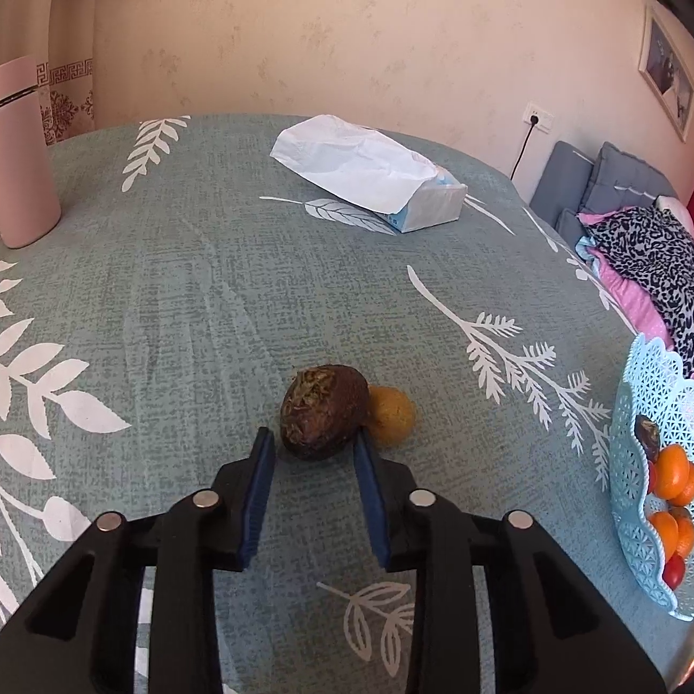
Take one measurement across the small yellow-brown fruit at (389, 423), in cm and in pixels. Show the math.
Physical span ≈ 2.4 cm
Endpoints: (387, 447), (394, 388)
Span in pixels = √((394 - 387)² + (447 - 388)²) = 59 px
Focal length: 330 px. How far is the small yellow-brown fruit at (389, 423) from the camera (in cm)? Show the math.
Depth = focal length · physical span / span in pixels = 330 · 2.4 / 59 = 13.4 cm
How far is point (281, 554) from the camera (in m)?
0.106
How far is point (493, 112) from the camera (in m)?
0.825
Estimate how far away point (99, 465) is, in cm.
11.1
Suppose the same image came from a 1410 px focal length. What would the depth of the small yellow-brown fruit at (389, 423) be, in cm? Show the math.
Depth = focal length · physical span / span in pixels = 1410 · 2.4 / 59 = 57.4 cm
